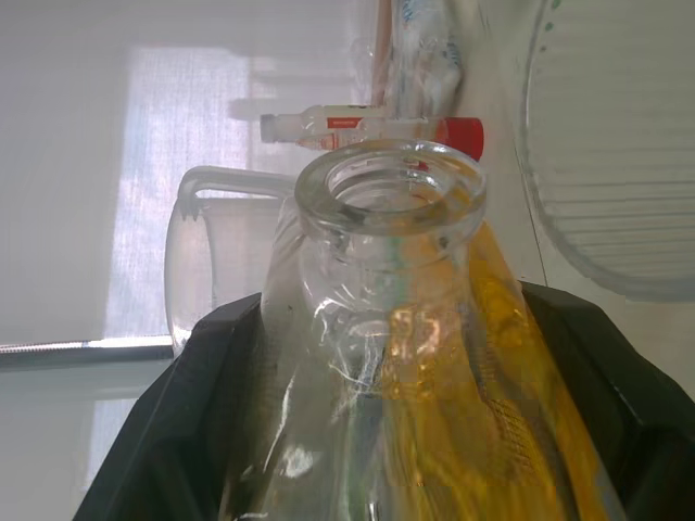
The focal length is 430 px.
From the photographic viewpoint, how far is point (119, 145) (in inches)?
30.37

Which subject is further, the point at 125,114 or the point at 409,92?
the point at 125,114

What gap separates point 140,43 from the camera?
80.9cm

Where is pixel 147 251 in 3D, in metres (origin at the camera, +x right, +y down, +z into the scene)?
(-0.360, -0.019, 0.762)

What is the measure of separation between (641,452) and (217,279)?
34.8 centimetres

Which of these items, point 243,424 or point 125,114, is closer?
point 243,424

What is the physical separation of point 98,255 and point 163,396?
79.4cm

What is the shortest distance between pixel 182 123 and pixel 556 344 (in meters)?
0.86

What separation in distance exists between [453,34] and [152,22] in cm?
71.9

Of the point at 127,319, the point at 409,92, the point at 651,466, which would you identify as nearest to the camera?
the point at 651,466

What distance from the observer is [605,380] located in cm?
6.5

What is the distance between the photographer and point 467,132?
12.93 inches

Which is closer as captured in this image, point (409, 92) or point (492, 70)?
point (492, 70)

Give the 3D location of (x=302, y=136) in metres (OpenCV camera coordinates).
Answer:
(-0.065, -0.176, 0.599)

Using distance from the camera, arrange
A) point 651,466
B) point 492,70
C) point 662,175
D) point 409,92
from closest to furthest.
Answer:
point 651,466
point 662,175
point 492,70
point 409,92

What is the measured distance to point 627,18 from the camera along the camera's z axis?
179 millimetres

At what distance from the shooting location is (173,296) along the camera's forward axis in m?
0.36

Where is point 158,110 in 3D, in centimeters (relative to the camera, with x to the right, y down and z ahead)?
(-35.9, -28.6, 79.8)

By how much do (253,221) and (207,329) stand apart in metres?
0.33

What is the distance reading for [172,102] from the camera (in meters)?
0.81

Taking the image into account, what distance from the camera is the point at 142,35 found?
811mm

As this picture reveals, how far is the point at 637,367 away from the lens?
0.07 meters
